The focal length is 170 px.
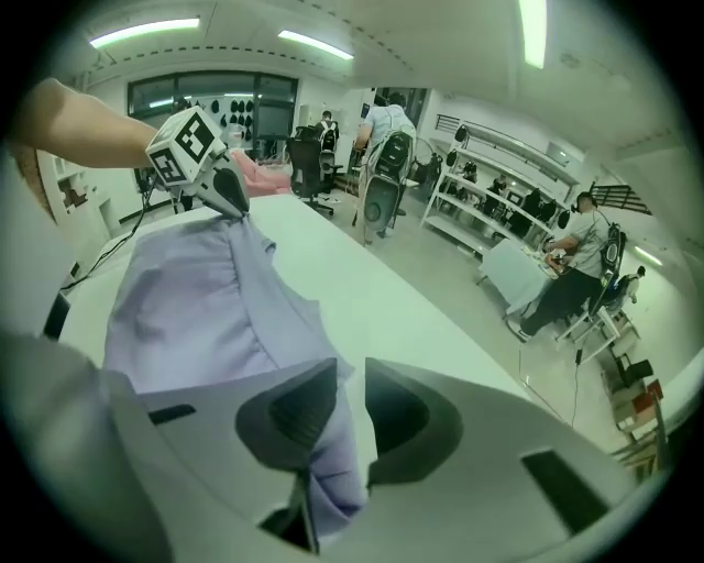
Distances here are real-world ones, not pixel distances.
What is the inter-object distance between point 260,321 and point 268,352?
38 mm

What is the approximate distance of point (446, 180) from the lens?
246.1cm

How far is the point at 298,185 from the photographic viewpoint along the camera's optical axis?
1838 millimetres

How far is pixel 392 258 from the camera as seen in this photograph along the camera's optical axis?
1852 millimetres

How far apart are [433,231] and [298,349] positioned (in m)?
3.173

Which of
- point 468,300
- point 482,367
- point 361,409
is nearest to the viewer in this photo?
point 361,409

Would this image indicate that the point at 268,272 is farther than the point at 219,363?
Yes

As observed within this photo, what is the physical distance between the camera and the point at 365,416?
0.118 m

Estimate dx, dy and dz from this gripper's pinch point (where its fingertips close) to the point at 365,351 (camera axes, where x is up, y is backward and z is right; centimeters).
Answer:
(-2.3, -5.9, 2.3)

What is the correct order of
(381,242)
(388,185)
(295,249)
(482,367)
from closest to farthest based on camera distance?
(482,367) → (295,249) → (388,185) → (381,242)

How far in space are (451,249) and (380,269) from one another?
8.629 feet

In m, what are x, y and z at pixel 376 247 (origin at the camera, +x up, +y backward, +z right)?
(0.374, -1.971, 0.320)

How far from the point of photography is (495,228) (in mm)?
1927

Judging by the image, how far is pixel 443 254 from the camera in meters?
2.177

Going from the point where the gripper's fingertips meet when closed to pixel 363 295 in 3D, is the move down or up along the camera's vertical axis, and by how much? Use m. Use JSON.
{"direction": "up", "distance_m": 0.031}

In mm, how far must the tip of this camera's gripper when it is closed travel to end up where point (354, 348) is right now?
63

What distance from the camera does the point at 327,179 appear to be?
1909 millimetres

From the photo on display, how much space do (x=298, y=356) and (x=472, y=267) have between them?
2646 mm

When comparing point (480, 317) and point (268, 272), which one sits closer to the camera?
point (268, 272)

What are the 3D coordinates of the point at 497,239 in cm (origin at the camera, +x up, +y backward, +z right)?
(81.7, -269.9, 303.3)

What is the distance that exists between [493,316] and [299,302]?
2041mm

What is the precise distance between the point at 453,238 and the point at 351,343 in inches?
129.02

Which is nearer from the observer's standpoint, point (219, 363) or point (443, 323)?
point (219, 363)

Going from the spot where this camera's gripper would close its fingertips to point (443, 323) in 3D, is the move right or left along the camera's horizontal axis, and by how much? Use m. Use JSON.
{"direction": "right", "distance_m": 0.141}

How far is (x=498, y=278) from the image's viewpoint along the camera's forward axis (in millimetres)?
1423

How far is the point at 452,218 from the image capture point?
309.5 cm

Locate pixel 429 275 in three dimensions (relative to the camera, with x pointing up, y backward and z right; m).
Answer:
(0.038, -1.757, 0.890)
